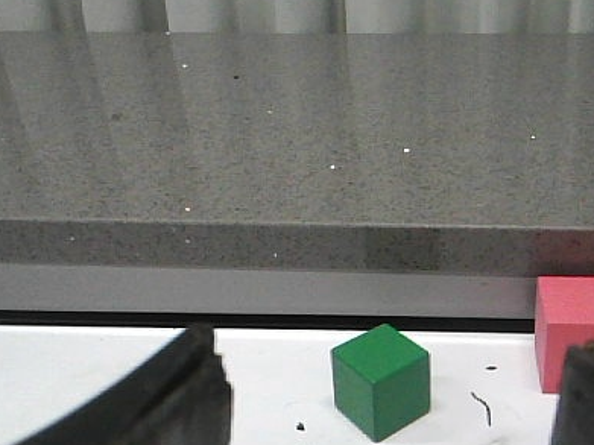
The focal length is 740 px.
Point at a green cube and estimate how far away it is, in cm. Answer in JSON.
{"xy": [382, 369], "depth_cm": 47.4}
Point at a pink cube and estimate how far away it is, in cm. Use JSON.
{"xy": [578, 309], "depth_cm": 51.2}
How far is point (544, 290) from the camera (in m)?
0.535
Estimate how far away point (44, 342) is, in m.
0.590
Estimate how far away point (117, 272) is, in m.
0.591
